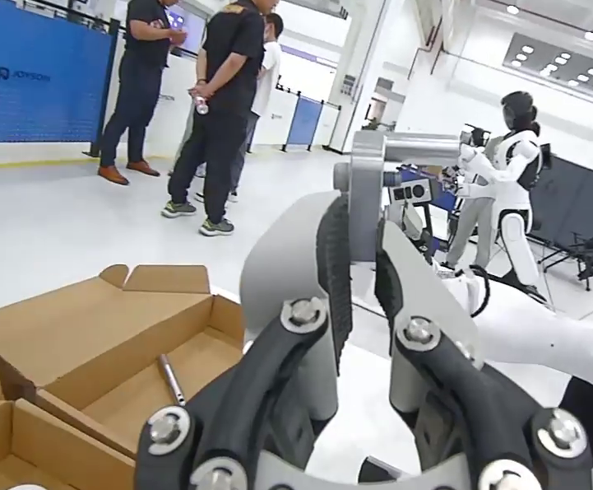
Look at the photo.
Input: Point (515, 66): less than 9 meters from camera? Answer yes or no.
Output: yes
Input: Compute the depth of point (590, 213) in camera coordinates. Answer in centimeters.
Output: About 376.5 centimeters.
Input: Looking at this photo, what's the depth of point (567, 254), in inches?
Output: Roughly 152.7 inches.
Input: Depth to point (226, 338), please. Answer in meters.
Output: Maybe 0.716 meters.
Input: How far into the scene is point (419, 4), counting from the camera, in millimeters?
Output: About 6071 millimeters.
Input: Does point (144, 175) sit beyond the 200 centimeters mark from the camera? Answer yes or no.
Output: yes
